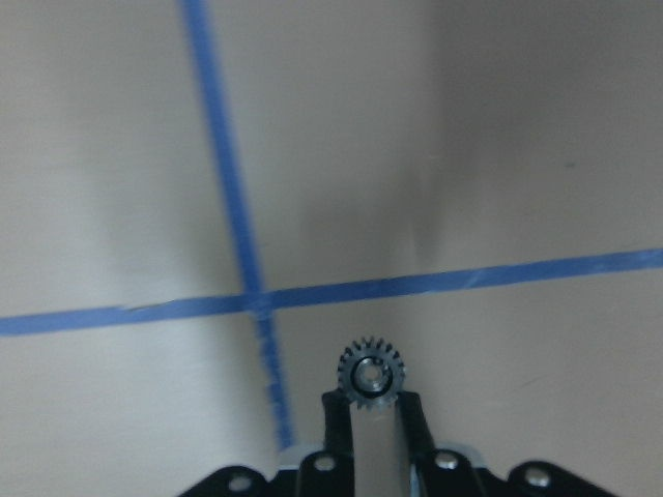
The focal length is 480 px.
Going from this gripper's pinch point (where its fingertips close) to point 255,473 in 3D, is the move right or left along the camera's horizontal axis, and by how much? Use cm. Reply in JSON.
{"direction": "left", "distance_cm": 3.0}

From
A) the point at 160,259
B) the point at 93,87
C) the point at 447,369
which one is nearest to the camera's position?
the point at 93,87

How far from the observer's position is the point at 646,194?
22.8 centimetres

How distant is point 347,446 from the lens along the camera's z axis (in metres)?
0.124

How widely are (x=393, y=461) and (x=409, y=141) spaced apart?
0.178 meters

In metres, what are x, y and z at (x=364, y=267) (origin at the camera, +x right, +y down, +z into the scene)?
(0.014, 0.010, 0.235)

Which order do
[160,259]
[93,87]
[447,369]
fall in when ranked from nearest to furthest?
[93,87] → [160,259] → [447,369]

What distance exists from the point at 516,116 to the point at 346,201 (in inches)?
3.35

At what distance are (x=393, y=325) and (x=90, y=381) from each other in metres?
0.159

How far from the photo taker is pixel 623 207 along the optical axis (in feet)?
0.754

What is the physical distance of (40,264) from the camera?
0.228 meters

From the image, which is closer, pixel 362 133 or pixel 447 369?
pixel 362 133

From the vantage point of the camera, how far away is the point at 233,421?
259 millimetres

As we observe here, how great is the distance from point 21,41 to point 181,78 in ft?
0.218

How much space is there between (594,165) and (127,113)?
212mm

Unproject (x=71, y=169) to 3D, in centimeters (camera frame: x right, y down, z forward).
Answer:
(-11.8, -3.5, 21.4)

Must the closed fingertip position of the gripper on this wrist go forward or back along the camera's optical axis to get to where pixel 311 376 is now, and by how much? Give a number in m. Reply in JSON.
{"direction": "forward", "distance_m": 0.092}

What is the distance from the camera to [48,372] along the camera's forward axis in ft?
0.806

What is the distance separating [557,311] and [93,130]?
238 millimetres

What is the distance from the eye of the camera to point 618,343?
0.253 m

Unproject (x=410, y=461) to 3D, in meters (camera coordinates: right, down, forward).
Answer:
(0.019, 0.055, 0.122)

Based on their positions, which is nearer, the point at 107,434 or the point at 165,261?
the point at 165,261

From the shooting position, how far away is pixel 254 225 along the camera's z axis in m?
0.226

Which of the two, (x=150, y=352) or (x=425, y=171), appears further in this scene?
(x=150, y=352)

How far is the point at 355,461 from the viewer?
0.271 meters

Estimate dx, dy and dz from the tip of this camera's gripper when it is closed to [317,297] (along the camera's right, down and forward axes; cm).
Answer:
(-2.1, -3.4, 7.8)

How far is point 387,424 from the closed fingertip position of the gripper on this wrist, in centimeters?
11.1
